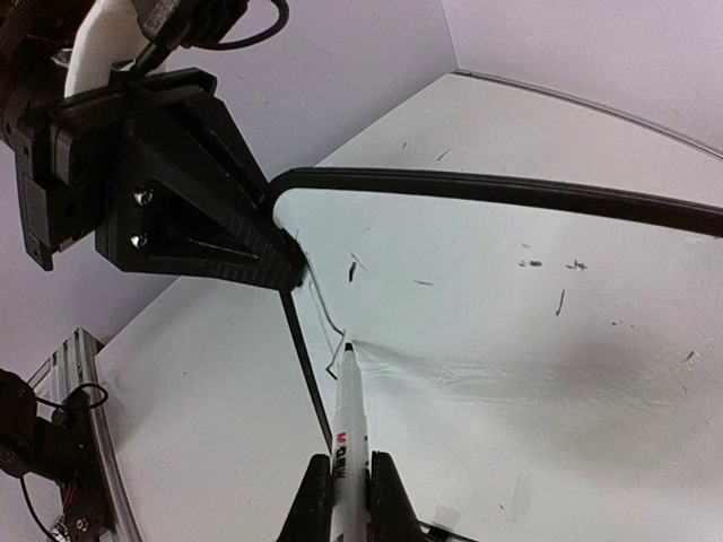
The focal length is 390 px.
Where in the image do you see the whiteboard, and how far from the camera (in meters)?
(508, 339), 0.112 meters

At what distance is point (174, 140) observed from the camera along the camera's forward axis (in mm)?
120

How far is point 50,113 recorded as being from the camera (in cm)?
9.3

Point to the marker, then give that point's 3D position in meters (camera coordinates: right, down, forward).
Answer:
[348,418], at (-0.001, 0.043, 0.110)

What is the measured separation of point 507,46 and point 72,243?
0.624m

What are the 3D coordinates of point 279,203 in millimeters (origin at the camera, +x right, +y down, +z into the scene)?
(-25, -24, 131)

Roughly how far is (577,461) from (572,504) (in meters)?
0.038

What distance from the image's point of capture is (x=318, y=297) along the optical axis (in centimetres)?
14.8

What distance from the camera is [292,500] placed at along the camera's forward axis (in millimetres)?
262

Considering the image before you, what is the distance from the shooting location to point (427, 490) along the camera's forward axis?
18.6 cm

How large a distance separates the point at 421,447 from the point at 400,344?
64 mm

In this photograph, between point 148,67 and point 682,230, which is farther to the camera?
point 148,67

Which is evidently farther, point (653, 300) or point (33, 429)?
point (33, 429)

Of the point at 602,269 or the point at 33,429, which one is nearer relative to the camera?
the point at 602,269

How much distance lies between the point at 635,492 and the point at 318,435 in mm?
233

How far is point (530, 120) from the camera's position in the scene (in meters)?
0.444

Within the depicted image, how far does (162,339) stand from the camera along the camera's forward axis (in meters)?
0.427

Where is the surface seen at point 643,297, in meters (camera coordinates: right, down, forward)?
(0.074, 0.006, 0.081)

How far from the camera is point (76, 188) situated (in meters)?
0.108
